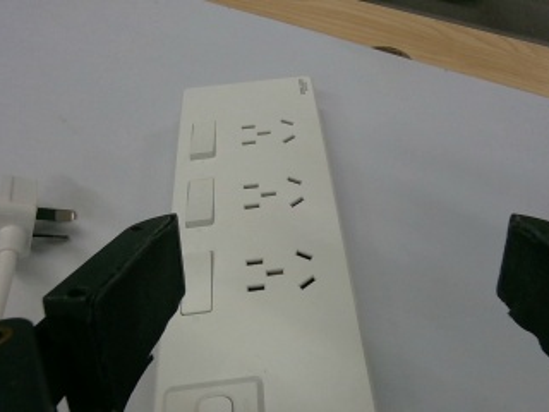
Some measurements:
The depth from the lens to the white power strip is 158 millimeters.
